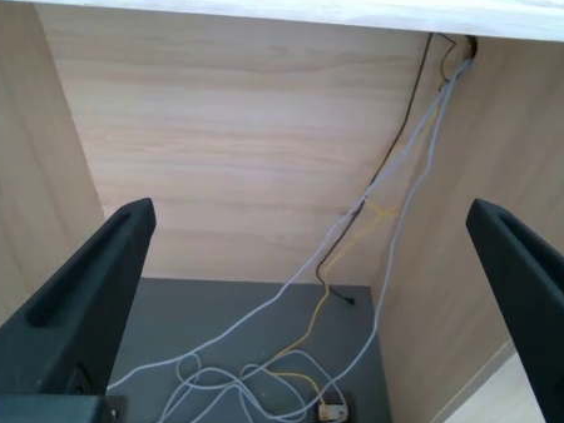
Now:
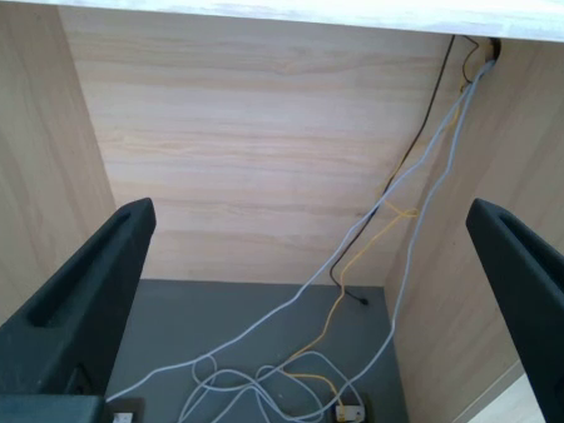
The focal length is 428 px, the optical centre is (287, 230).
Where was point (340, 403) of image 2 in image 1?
[322, 402]
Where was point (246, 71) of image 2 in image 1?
[226, 70]
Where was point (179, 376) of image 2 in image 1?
[163, 373]
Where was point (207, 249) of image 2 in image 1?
[192, 248]
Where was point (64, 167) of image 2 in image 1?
[43, 164]
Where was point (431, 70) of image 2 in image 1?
[410, 69]
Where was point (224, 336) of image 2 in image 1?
[209, 334]
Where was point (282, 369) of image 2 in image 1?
[266, 368]
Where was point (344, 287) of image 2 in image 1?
[328, 286]
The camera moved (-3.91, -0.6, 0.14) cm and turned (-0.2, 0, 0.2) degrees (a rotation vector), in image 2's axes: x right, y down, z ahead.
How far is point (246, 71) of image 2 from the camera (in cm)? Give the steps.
Match in image 1: (226, 70)
Lens distortion: small
Corrected for the turn = (226, 70) rotated by (0.2, 0, -0.2) degrees = (225, 69)
Parallax in x = 225 - 246 = -21 px
Pixels from centre = 225 - 287 = -62 px
Depth = (focal length · move right - pixels from centre · move ahead) / parallax = (428 · (-3.91) - (-62) · 0.14) / (-21) = (-1673.48 - (-8.68)) / (-21) = -1664.8 / (-21) = 79.3 cm
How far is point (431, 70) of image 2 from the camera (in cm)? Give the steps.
Match in image 1: (410, 69)
Lens distortion: small
Corrected for the turn = (410, 69) rotated by (0.2, 0, -0.2) degrees = (410, 67)
Parallax in x = 410 - 431 = -21 px
Pixels from centre = 410 - 287 = 123 px
Depth = (focal length · move right - pixels from centre · move ahead) / parallax = (428 · (-3.91) - 123 · 0.14) / (-21) = (-1673.48 - 17.22) / (-21) = -1690.7 / (-21) = 80.5 cm
